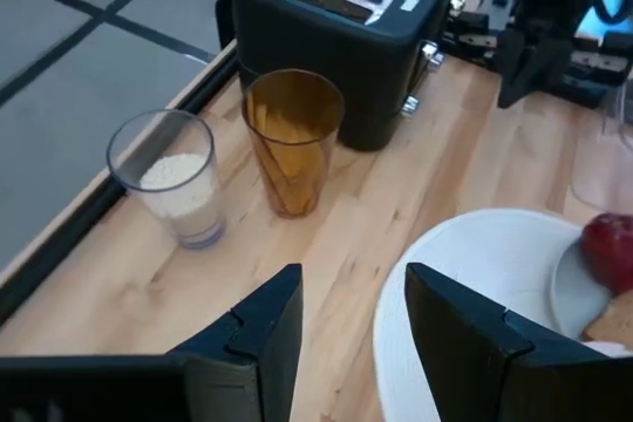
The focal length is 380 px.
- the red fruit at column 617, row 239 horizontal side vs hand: Right
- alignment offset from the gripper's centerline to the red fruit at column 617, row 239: Right 0.30 m and down 0.10 m
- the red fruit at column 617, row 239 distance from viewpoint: 0.40 m
